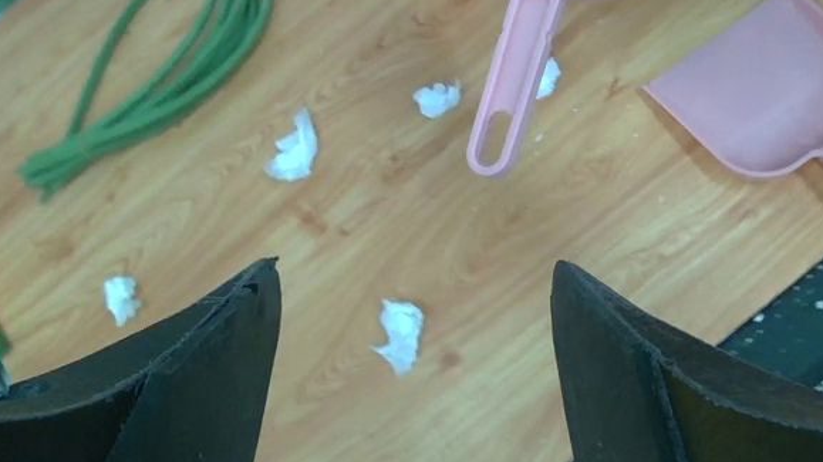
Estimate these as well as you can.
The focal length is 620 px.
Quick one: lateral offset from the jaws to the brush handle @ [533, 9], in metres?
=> 0.048 metres right
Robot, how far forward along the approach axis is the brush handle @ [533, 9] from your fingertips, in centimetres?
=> 14.3 centimetres
